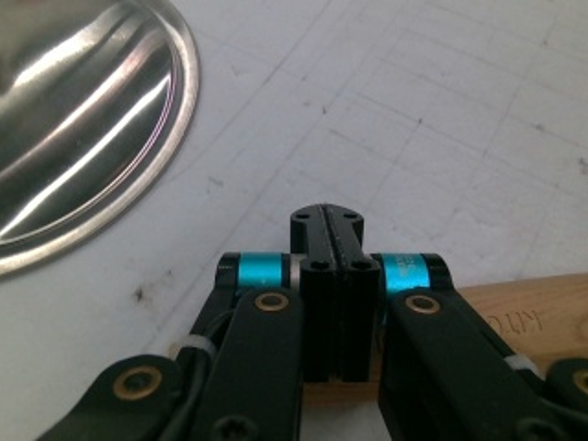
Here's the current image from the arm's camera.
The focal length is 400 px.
In this image, which is closer: the wooden handle @ (557, 318) or the point at (572, 190)?
the wooden handle @ (557, 318)
the camera and the point at (153, 166) more than 0.3m apart?
nope
Which one's nearer, the point at (373, 90) or the point at (329, 282)?
the point at (329, 282)
What's the z-distance of the point at (513, 276) from the camera?
0.115m
Checking: how far is the point at (456, 142) from my camera right now?
0.136m
Please tell me the depth of the point at (366, 366) as seen from the camera.
0.080m
